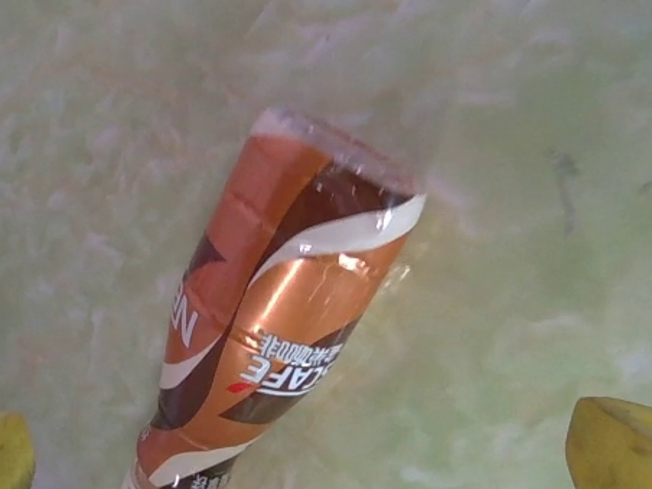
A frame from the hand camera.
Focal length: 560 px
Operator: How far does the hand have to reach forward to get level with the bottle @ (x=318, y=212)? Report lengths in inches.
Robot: 2.6in
